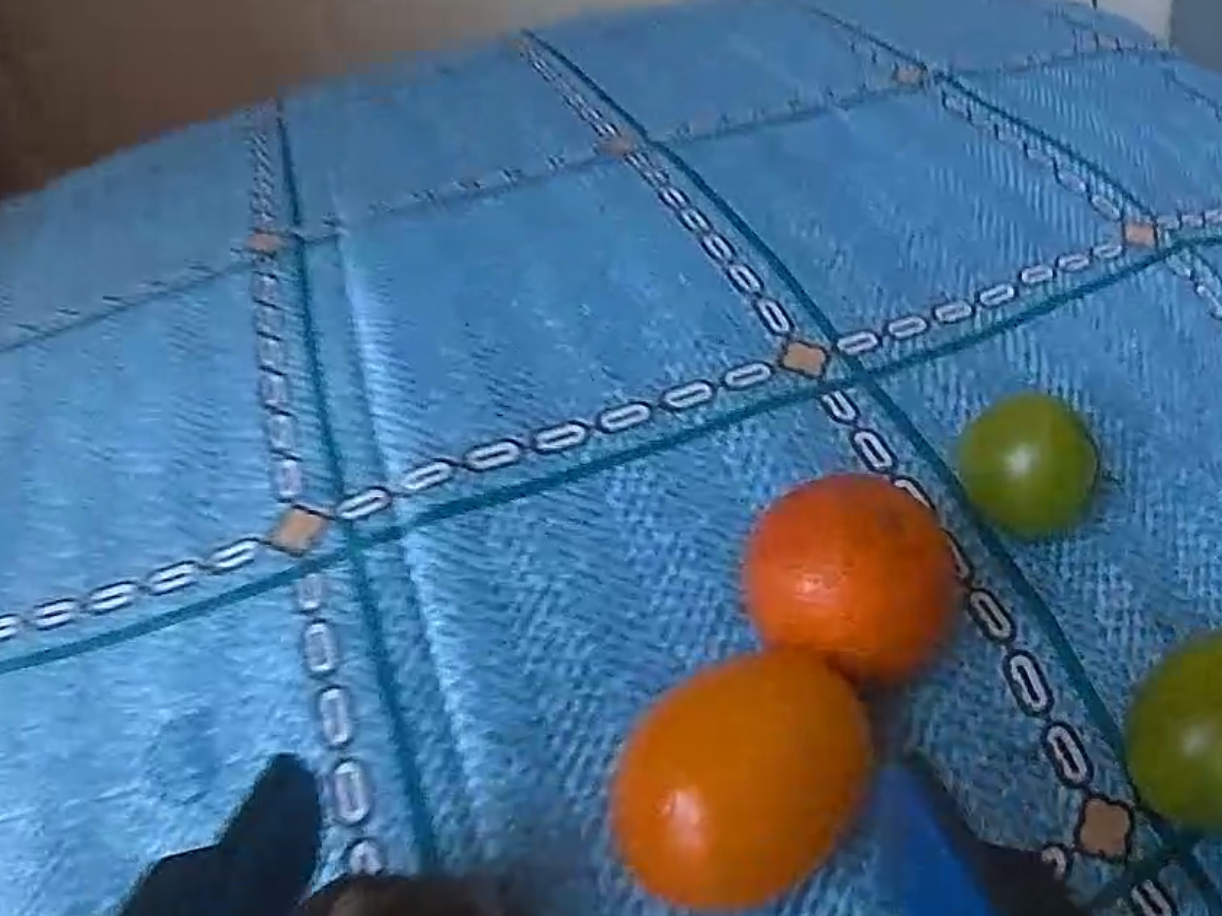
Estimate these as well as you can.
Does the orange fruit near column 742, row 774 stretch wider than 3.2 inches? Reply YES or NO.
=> NO
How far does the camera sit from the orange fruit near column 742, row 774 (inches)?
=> 4.7 inches
